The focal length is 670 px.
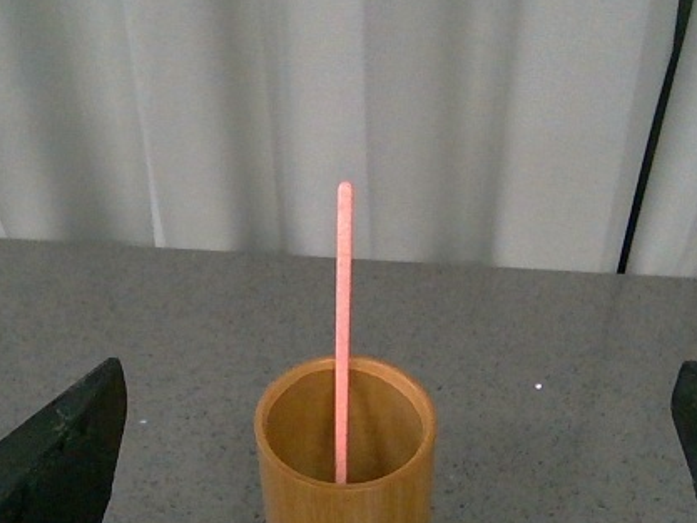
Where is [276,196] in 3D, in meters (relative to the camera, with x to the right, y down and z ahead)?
(-0.071, -0.065, 0.653)

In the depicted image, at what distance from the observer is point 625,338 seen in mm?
547

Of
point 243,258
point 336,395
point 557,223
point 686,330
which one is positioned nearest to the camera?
point 336,395

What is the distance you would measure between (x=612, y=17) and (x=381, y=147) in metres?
0.209

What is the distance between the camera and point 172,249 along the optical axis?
66.6 centimetres

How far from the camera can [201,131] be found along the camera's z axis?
0.592 m

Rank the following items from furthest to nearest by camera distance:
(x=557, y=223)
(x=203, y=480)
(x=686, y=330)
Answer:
1. (x=557, y=223)
2. (x=686, y=330)
3. (x=203, y=480)

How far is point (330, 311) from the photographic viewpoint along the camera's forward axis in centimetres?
57.8

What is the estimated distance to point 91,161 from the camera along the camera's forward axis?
65.6cm

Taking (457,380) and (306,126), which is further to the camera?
(306,126)

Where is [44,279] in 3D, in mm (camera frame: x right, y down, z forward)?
(-287, 17, 620)

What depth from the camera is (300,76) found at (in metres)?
0.558

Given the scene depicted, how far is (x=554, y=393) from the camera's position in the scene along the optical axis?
49.2 cm

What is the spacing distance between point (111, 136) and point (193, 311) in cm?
19.9

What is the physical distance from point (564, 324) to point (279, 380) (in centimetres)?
32.6

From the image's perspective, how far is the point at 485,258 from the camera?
2.130ft

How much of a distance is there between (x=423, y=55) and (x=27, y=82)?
0.359m

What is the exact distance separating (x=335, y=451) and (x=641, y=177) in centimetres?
41.4

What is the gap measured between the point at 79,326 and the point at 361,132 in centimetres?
29.2

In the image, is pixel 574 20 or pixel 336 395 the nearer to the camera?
pixel 336 395

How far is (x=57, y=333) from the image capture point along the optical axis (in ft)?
1.811

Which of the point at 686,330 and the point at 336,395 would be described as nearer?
the point at 336,395

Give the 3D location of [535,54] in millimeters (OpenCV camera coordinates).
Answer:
(150, -167, 530)
